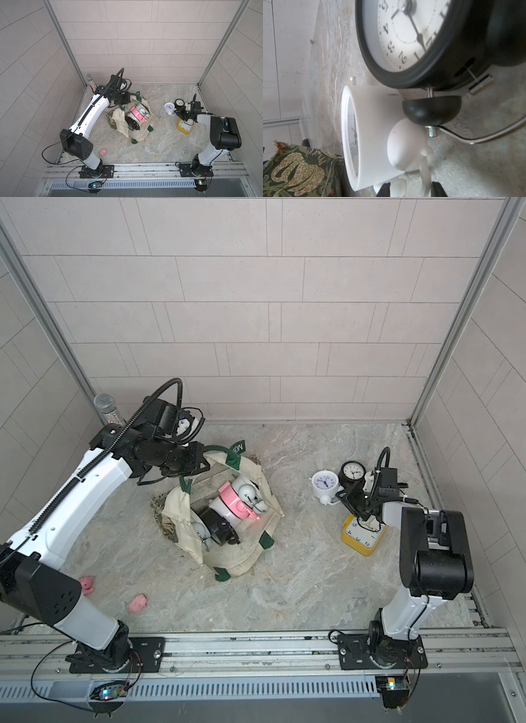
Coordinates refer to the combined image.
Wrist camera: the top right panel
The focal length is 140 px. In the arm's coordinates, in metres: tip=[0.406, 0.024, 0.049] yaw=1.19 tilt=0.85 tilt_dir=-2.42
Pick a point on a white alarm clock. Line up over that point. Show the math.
White alarm clock: pixel (374, 139)
Where the gripper would land: (420, 181)
Gap right in the image ≈ -0.022 m
Gap up in the image ≈ 0.030 m
Image right, in the arm's axes = (cos(yaw), sin(yaw)) = (cos(1.19), sin(1.19)) = (0.372, 0.928)
Image up, in the arm's axes = (-sin(yaw), cos(yaw)) = (-0.928, 0.372)
Move = gap right × image right + gap up × image up = -0.022 × (0.372, 0.928) + 0.030 × (-0.928, 0.372) = (-0.036, -0.009) m
New position = tip + move = (0.406, 0.024) + (-0.036, -0.009) = (0.370, 0.015) m
Distance to move = √((-0.036)² + (-0.009)²) = 0.037 m
Already lined up (within 0.02 m)? 0.037 ≥ 0.02, so no
